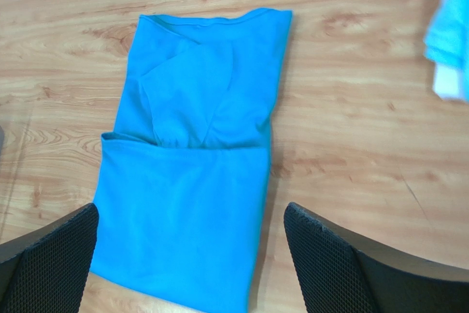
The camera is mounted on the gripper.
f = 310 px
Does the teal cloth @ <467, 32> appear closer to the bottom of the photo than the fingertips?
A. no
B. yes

A

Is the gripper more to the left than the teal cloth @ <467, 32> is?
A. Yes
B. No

A

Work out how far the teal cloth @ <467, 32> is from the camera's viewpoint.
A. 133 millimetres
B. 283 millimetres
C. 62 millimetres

B

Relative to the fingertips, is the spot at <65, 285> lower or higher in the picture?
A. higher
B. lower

B

